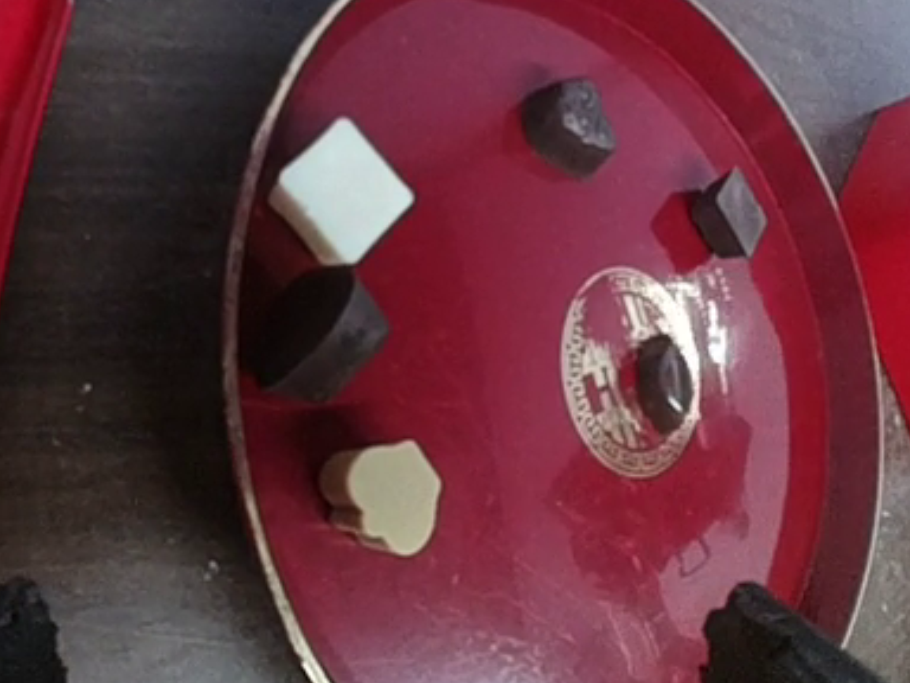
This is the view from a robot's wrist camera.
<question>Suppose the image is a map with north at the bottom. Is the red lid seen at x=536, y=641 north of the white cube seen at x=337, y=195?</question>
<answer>Yes.</answer>
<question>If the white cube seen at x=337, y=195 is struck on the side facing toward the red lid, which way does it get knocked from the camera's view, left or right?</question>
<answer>Left.</answer>
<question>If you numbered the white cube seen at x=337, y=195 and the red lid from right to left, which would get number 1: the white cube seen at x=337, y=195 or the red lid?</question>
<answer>The red lid.</answer>
